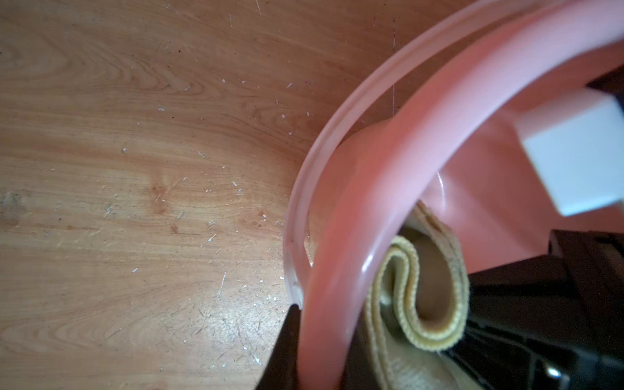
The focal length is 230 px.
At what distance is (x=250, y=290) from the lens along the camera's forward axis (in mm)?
235

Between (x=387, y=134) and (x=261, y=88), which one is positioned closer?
(x=387, y=134)

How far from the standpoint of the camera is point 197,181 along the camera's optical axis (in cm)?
21.8

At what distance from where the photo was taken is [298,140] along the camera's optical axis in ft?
0.787

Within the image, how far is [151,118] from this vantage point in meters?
0.206

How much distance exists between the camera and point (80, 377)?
0.669 ft

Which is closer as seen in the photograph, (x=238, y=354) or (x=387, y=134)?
(x=387, y=134)

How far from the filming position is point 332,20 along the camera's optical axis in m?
0.243

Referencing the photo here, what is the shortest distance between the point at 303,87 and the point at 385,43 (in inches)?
4.52

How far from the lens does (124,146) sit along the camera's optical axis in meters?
0.202

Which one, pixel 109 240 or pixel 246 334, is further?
pixel 246 334

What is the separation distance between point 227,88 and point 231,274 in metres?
0.170

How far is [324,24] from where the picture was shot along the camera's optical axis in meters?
0.241

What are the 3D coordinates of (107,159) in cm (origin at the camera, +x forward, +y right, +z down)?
(19.9, -17.6, -2.8)

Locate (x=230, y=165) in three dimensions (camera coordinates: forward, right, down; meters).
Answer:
(0.224, -0.079, -0.027)

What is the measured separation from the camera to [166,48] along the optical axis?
8.11 inches

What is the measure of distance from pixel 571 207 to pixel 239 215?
8.73 inches

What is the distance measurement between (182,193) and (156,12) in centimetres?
15.3

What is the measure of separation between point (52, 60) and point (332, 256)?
0.275m

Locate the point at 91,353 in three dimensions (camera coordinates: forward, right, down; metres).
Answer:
(0.205, -0.189, 0.127)

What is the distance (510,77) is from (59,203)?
11.56 inches
